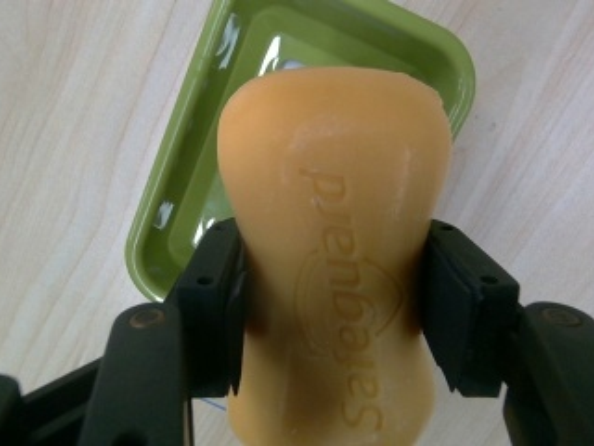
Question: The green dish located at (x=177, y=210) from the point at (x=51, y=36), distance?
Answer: 90 mm

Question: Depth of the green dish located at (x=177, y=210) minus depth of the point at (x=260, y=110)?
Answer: 80 mm

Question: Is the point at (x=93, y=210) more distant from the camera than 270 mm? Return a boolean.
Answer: false

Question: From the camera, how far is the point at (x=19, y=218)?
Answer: 178 mm

